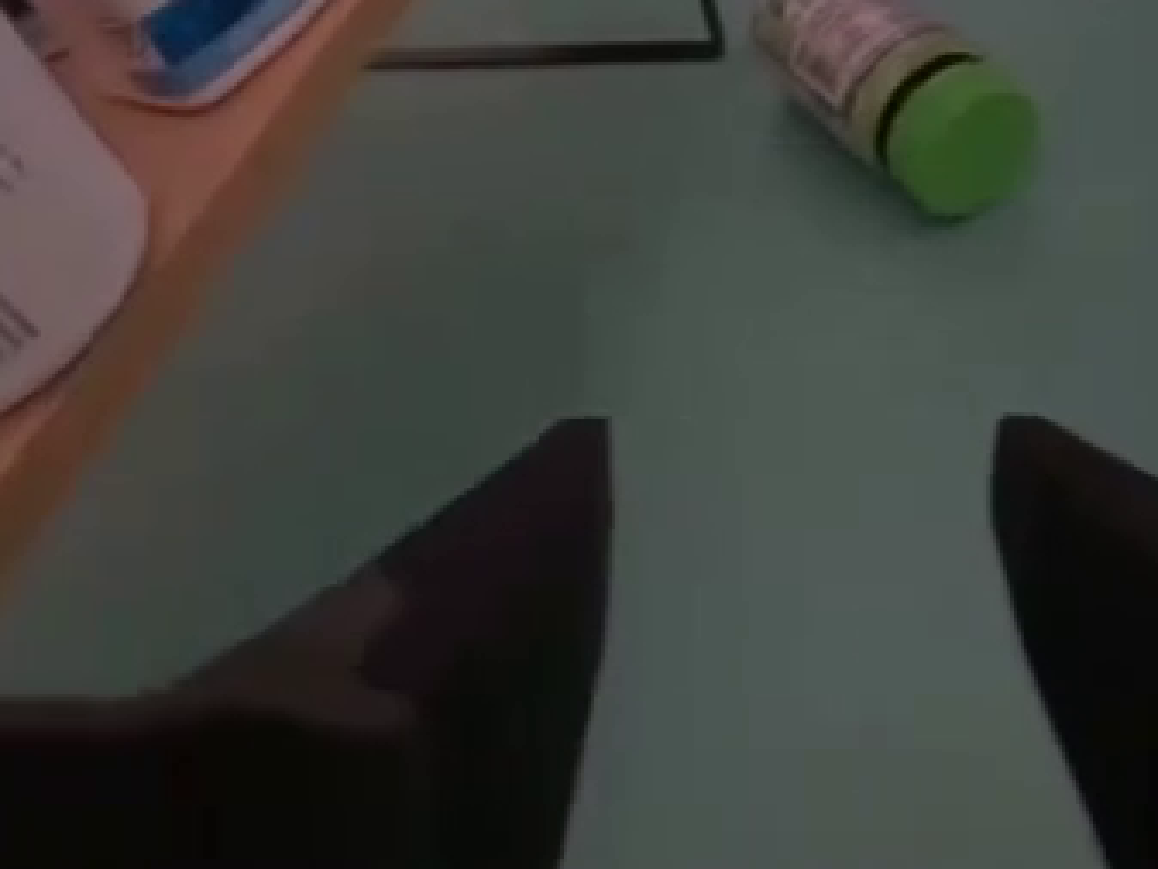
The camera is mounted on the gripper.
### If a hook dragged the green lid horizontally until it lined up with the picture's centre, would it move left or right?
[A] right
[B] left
[B]

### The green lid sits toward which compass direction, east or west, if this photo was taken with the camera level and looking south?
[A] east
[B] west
[B]

